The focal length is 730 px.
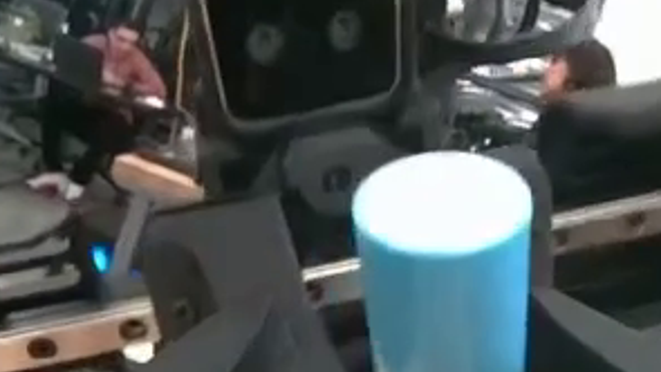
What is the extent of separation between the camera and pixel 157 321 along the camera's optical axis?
0.491 ft

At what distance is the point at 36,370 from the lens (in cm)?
17.2

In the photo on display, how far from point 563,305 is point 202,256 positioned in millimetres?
76

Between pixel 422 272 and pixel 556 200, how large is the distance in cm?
11.8

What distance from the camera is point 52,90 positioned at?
4.25 meters

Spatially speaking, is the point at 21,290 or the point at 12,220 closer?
the point at 21,290

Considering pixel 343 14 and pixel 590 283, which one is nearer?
pixel 343 14

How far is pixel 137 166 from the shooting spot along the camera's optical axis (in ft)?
6.34

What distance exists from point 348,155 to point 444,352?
0.09m

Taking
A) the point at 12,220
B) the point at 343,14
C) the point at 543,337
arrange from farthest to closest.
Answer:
the point at 12,220 > the point at 343,14 > the point at 543,337

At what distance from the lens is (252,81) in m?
0.17

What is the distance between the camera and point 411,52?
174 mm

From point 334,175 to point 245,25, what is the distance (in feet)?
0.13

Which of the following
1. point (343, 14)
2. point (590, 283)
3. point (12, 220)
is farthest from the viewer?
point (12, 220)

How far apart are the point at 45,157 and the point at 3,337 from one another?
445.8 cm

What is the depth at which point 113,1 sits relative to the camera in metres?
4.28

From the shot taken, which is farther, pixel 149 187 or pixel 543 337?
pixel 149 187

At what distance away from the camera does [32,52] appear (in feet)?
13.22

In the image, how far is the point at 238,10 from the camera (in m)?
0.16

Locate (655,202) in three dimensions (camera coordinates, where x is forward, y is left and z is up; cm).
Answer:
(17.9, -8.1, -0.4)

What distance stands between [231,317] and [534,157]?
10.6cm

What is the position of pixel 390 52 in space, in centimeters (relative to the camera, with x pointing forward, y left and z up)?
(17.5, -1.5, 3.2)

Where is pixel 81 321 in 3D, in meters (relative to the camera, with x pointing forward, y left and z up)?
(0.164, 0.056, -0.031)
